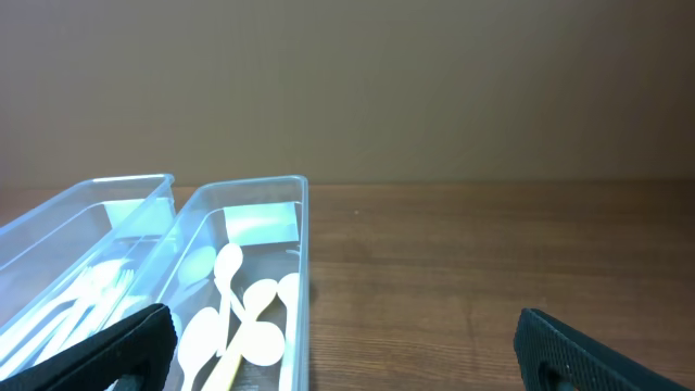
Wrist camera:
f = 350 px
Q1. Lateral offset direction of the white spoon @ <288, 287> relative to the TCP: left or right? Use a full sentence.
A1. With respect to the fingers, the white spoon @ <288, 287> is located on the left.

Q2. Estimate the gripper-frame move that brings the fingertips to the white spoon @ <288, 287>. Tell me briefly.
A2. You'd move 0.062 meters left, 0.176 meters down and 0.229 meters forward.

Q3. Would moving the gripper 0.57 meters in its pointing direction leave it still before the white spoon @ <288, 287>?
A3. No.

